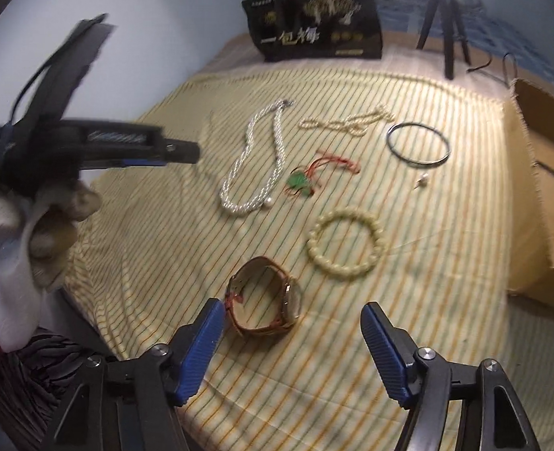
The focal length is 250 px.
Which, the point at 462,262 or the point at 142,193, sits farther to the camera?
the point at 142,193

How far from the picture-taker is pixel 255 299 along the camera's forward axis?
19.1 cm

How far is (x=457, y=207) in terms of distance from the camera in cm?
16.9

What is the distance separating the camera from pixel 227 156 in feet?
0.925

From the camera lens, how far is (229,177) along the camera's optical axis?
0.264 m

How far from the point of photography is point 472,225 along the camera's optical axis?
15.7 cm

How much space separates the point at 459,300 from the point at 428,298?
2.6 cm

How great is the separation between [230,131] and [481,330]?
1.143 feet

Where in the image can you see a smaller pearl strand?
[347,121]

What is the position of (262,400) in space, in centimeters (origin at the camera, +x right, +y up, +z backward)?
(-1.2, -12.8, -14.6)

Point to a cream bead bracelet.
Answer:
(345, 246)

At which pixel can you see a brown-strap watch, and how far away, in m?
(265, 299), 0.188 m

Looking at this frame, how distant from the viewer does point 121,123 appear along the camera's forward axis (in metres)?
0.115

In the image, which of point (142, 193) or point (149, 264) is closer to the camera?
point (149, 264)

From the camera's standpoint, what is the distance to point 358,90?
28.2cm

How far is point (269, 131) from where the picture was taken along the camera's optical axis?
0.286m

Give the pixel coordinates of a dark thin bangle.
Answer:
(418, 144)

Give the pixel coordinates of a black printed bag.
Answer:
(319, 20)

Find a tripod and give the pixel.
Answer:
[444,20]

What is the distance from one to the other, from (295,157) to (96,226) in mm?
325

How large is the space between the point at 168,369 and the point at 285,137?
0.259 metres

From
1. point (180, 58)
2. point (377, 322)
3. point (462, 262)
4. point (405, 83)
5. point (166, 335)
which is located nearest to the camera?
point (377, 322)

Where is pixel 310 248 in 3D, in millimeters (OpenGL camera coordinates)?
(27, -18, -194)
